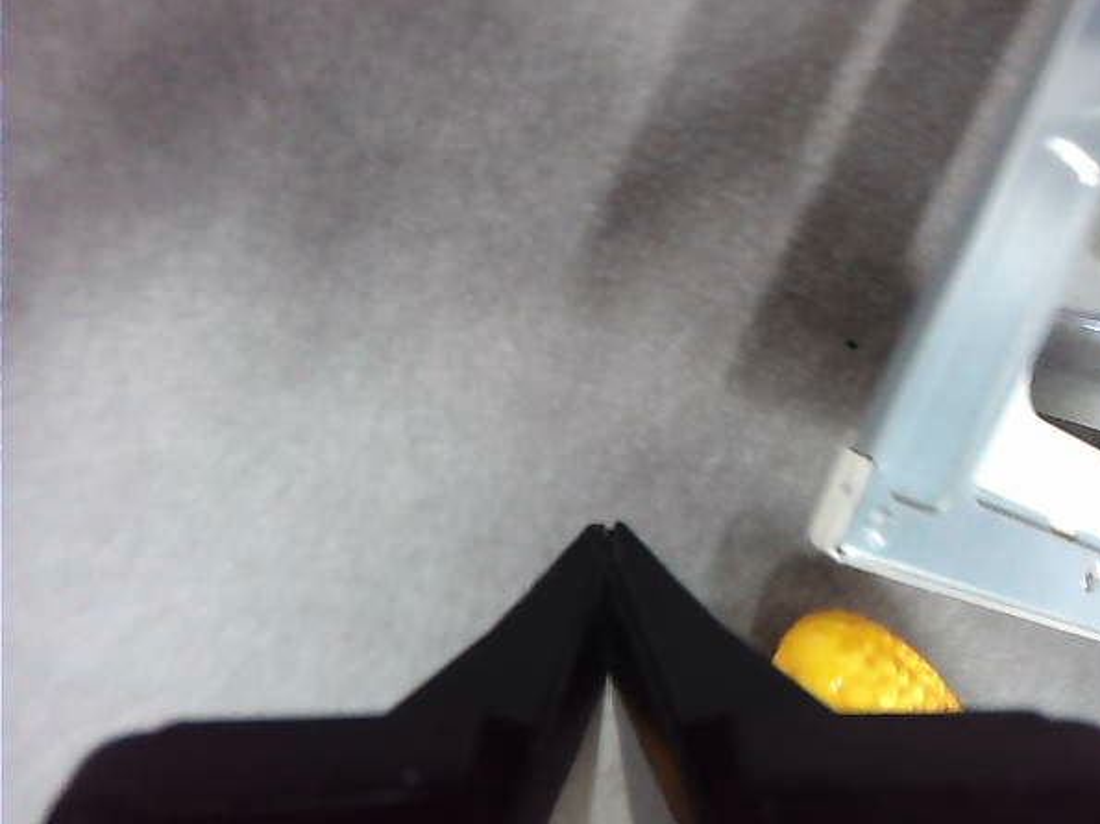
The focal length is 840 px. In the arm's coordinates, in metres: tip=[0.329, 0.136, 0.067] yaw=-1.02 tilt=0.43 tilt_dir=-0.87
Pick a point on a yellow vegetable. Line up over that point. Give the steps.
Yellow vegetable: pixel (843, 656)
Going straight down, the gripper lands at: (492, 449)
Gap right in the image ≈ 0.076 m
Gap up in the image ≈ -0.057 m
Image right, in the arm's axes = (cos(yaw), sin(yaw)) = (cos(-1.02), sin(-1.02)) = (0.523, -0.852)
Image up, in the arm's axes = (-sin(yaw), cos(yaw)) = (0.852, 0.523)
Move = gap right × image right + gap up × image up = 0.076 × (0.523, -0.852) + (-0.057) × (0.852, 0.523) = (-0.009, -0.095) m
Goal = tip + move = (0.329, 0.136) + (-0.009, -0.095) = (0.320, 0.041) m
Length of the move = √((-0.009)² + (-0.095)²) = 0.095 m
Already lined up (within 0.02 m)? 0.095 ≥ 0.02, so no
